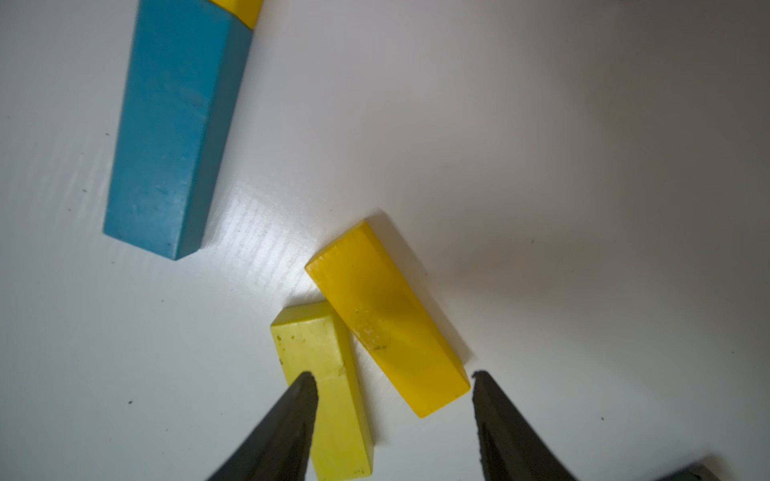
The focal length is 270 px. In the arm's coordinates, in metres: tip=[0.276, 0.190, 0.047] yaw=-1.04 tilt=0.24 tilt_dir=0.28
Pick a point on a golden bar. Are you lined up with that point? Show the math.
Golden bar: at (388, 328)
Going straight down, the gripper lands at: (387, 341)
Offset right in the picture: about 0.000 m
Offset up in the picture: about 0.007 m
Picture right, in the arm's axes = (cos(yaw), sin(yaw)) = (cos(-1.04), sin(-1.04)) = (0.506, -0.862)
Picture up, in the arm's axes = (-sin(yaw), cos(yaw)) = (0.862, 0.506)
Move = offset right * picture right + offset up * picture up = 0.000 * (0.506, -0.862) + 0.007 * (0.862, 0.506) = (0.006, 0.004) m
New position = tip + move = (0.276, 0.190) + (0.006, 0.004) = (0.282, 0.194) m
Distance to move = sqrt(0.006^2 + 0.004^2) = 0.007 m
Lined up (within 0.02 m)? 0.007 < 0.02, so yes
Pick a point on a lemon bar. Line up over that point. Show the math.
Lemon bar: at (320, 354)
Going straight down, the gripper lands at: (387, 341)
Offset right in the picture: about -0.030 m
Offset up in the picture: about -0.004 m
Picture right, in the arm's axes = (cos(yaw), sin(yaw)) = (cos(-1.04), sin(-1.04)) = (0.506, -0.862)
Picture up, in the arm's axes = (-sin(yaw), cos(yaw)) = (0.862, 0.506)
Move = offset right * picture right + offset up * picture up = -0.030 * (0.506, -0.862) + (-0.004) * (0.862, 0.506) = (-0.019, 0.024) m
New position = tip + move = (0.276, 0.190) + (-0.019, 0.024) = (0.257, 0.214) m
Distance to move = sqrt((-0.019)^2 + 0.024^2) = 0.031 m
Already lined up (within 0.02 m)? 0.031 >= 0.02, so no
